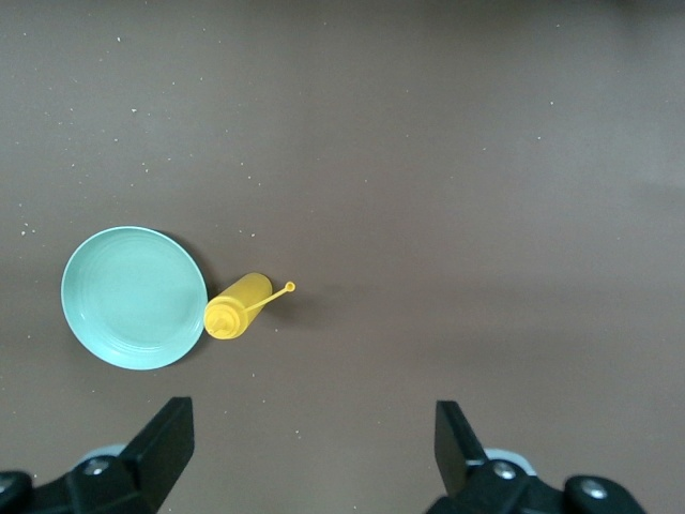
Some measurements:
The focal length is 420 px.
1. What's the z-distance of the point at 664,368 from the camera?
0.581 m
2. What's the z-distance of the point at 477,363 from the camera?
0.584 m
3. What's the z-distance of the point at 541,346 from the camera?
0.579 m
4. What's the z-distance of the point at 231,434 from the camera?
0.608 m
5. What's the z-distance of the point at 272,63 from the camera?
0.528 m
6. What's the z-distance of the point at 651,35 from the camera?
0.518 m
